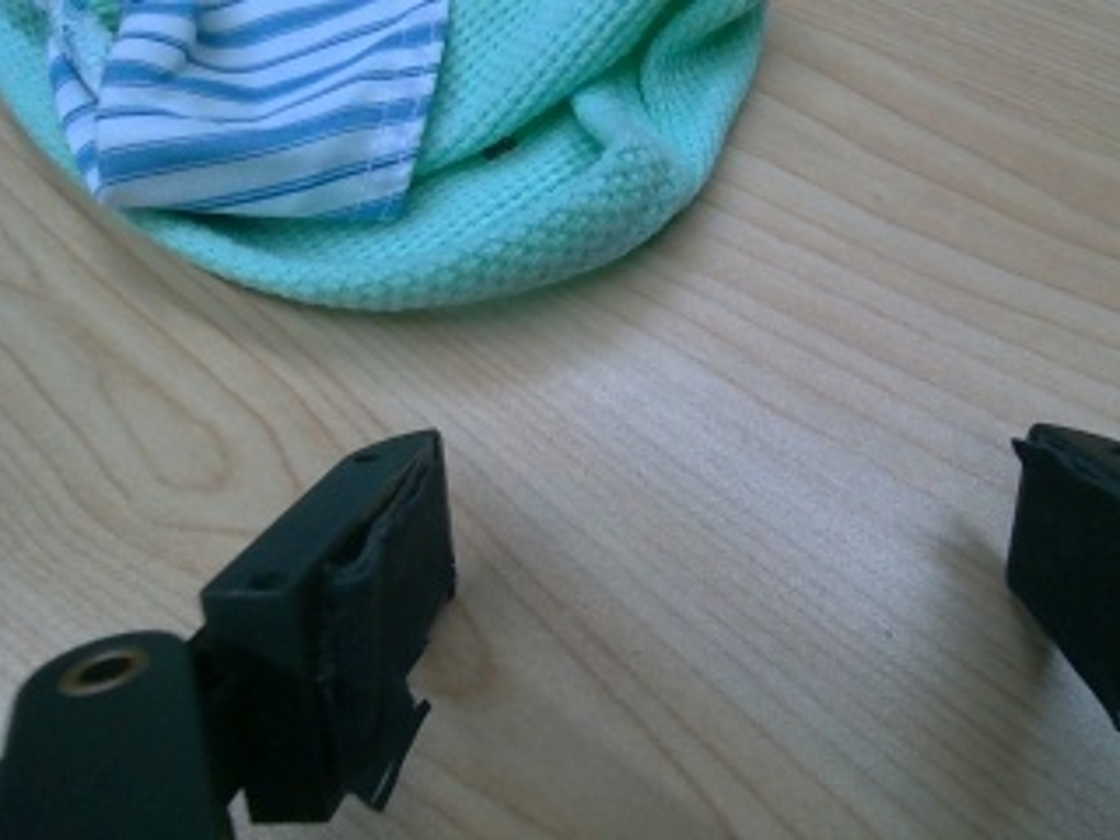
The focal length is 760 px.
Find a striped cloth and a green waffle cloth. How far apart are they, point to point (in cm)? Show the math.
Striped cloth: pixel (243, 110), depth ≈ 12.3 cm
Green waffle cloth: pixel (593, 89), depth ≈ 13.2 cm
Difference across the image ≈ 5.7 cm
Depth difference = 13.2 - 12.3 = 0.9 cm
Total distance = √(difference across the image² + depth difference²) = √(5.7² + 0.9²) = 5.8 cm
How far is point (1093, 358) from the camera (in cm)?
12.0
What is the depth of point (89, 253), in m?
0.13
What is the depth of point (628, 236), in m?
0.12
